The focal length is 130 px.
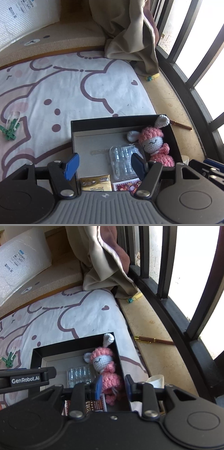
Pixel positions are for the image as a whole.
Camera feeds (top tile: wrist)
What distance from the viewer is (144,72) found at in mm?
420

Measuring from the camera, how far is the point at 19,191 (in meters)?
0.045

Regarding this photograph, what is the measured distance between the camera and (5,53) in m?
0.310

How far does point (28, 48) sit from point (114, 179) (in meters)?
0.463

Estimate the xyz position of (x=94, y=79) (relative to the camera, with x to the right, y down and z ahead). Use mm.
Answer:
(-49, -91, 354)

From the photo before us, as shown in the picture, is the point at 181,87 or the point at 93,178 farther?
the point at 181,87

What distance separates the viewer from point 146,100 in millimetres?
354

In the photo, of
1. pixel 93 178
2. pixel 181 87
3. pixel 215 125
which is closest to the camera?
pixel 93 178

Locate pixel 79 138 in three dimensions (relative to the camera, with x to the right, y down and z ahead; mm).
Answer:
(-66, 54, 255)

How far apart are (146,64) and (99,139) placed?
0.979 feet

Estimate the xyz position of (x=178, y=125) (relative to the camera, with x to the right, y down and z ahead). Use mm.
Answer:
(204, 37, 360)

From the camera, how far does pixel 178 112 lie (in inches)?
14.99

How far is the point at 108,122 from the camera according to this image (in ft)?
0.787

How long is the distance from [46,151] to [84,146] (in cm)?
8.2

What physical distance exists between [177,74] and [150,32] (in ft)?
0.509

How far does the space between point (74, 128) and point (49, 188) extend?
12.6cm

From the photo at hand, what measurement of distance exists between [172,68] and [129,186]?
37.1 centimetres

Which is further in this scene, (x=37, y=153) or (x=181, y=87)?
(x=181, y=87)

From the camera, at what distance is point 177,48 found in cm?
36.3

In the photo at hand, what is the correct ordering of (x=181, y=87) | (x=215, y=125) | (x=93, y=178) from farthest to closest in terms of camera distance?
(x=181, y=87), (x=215, y=125), (x=93, y=178)

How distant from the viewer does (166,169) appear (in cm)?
8.5

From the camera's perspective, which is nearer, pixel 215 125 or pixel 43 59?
pixel 215 125

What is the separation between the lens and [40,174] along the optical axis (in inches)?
3.05
